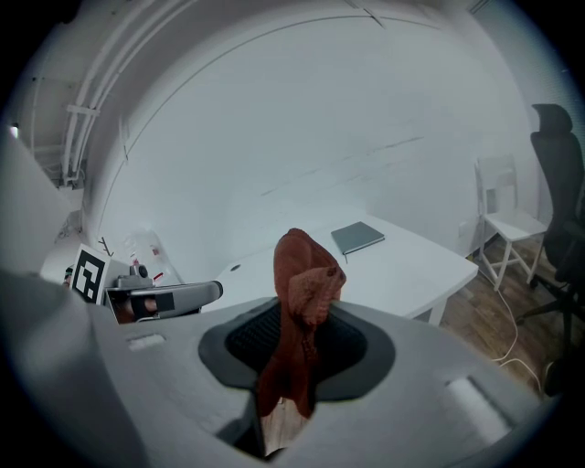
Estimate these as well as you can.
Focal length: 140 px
How far does pixel (415, 262) lie from the point of view of this shot? Answer: About 27.3 cm from the camera.
From where this photo was taken, how far away is pixel (287, 324)? Answer: About 9.9 cm.
Camera distance of pixel (208, 231)? Answer: The camera is 89.5 cm from pixel (208, 231).
Given pixel (307, 208) and pixel (323, 316), return the one closer to the camera. Answer: Should be pixel (323, 316).
Tell me how far into the scene pixel (239, 254) sits, measured from the camera. Answer: Estimated at 91.1 cm.
Measure pixel (323, 316) to pixel (415, 262), straight line. Answer: My estimate is 34.0 cm.
